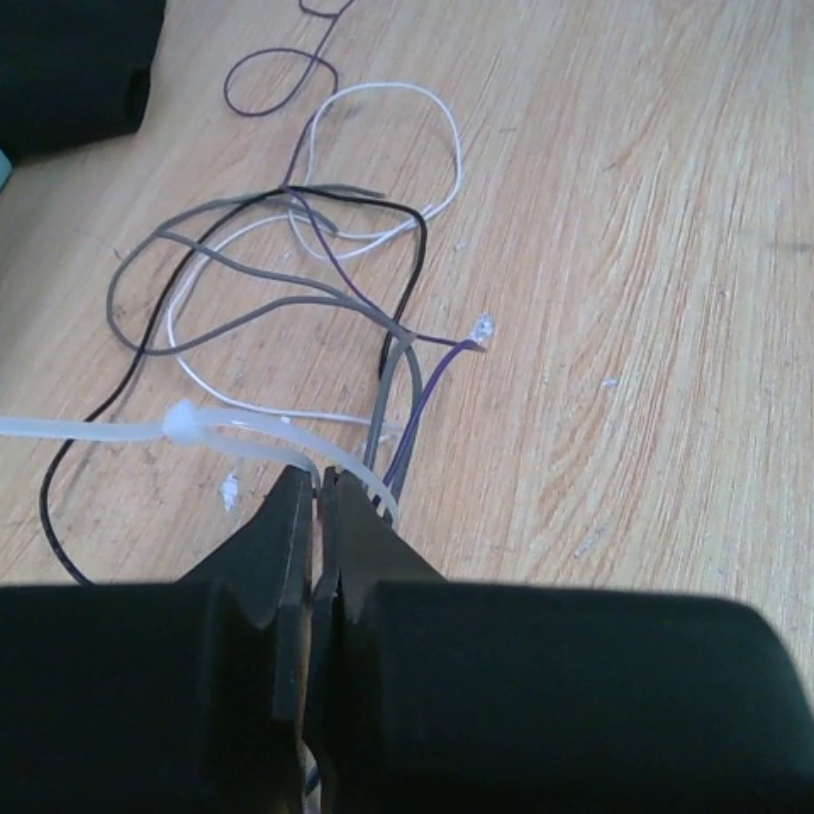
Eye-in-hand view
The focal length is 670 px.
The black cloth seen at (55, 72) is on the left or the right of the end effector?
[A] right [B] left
B
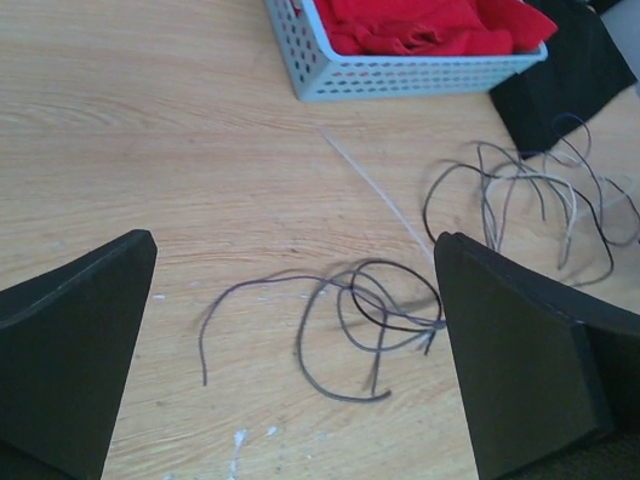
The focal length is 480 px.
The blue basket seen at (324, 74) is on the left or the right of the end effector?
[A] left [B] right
B
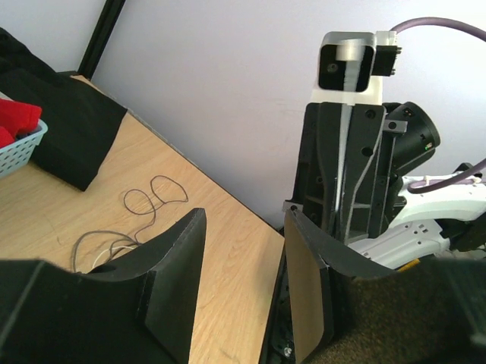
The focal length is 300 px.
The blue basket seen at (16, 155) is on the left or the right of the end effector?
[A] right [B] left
B
